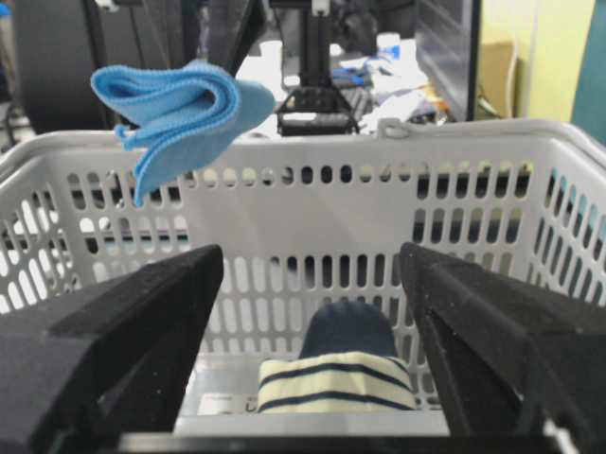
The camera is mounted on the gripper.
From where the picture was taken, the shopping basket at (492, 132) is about 39.4 cm away.
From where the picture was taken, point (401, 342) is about 46.6 cm away.
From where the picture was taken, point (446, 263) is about 12.8 cm away.
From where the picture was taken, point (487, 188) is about 40.4 cm away.
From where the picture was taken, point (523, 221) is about 42.2 cm away.
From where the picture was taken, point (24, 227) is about 37.9 cm away.
